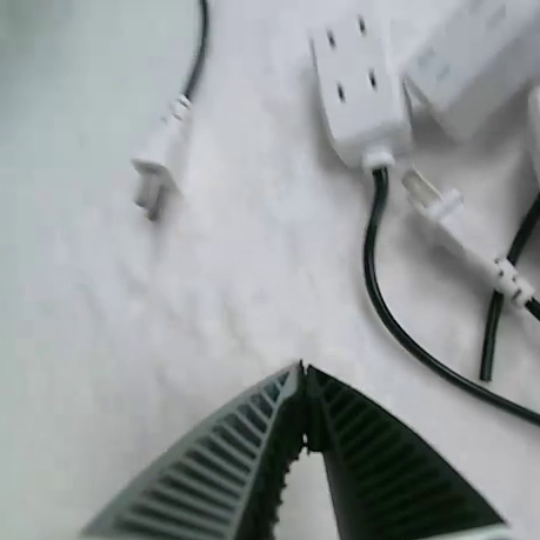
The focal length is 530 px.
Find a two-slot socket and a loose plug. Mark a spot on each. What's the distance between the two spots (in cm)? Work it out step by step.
Two-slot socket: at (357, 81), depth ≈ 16.6 cm
Loose plug: at (155, 174), depth ≈ 18.3 cm
Gap across the image ≈ 7.2 cm
Depth gap = 18.3 − 16.6 = 1.7 cm
Distance = √(gap across the image² + depth gap²) = √(7.2² + 1.7²) = 7.4 cm
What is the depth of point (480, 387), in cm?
15.1
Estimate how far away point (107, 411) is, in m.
0.19
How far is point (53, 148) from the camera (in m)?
0.22
